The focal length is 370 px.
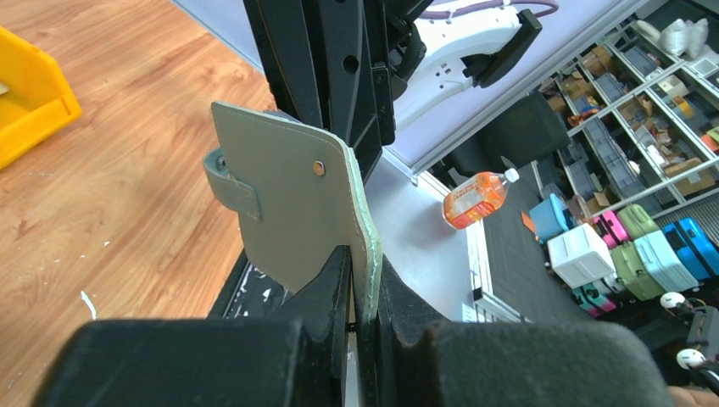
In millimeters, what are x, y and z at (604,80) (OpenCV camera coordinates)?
(3170, -1673, 4802)

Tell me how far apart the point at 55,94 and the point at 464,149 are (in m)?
2.288

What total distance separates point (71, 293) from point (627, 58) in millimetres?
5926

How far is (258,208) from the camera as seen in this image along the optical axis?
0.178 meters

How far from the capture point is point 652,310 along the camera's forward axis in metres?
3.385

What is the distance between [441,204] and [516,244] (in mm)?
2687

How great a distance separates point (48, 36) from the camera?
1.595 feet

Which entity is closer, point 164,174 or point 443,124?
point 164,174

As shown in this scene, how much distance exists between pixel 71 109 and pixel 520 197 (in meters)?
4.261

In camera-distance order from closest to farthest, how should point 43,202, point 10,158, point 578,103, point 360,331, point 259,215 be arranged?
1. point 360,331
2. point 259,215
3. point 10,158
4. point 43,202
5. point 578,103

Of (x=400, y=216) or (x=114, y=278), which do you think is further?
(x=400, y=216)

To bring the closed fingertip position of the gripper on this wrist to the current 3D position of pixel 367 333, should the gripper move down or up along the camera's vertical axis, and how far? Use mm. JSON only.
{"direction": "down", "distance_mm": 20}

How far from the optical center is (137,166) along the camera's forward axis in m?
0.474

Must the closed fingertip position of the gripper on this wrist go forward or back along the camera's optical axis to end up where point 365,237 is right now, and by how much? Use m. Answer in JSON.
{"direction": "back", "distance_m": 0.027}

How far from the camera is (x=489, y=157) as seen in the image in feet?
8.234

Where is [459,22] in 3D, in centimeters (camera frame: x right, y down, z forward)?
(9.8, -19.5, 38.5)

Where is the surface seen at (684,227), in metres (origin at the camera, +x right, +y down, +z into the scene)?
(2.854, 0.184, 3.238)

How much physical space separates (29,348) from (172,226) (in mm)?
182

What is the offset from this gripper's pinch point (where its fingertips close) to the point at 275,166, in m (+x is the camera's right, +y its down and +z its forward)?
(-0.038, -0.036, 0.006)

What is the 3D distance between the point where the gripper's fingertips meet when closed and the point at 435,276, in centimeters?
67.5

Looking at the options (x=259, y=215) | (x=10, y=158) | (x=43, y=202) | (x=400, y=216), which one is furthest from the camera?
(x=400, y=216)

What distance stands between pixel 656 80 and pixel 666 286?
248.7 centimetres

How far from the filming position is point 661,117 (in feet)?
13.445

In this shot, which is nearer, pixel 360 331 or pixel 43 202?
pixel 360 331

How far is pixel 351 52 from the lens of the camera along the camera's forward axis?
178mm

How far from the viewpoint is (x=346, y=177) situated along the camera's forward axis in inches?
5.02

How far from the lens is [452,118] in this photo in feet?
2.811
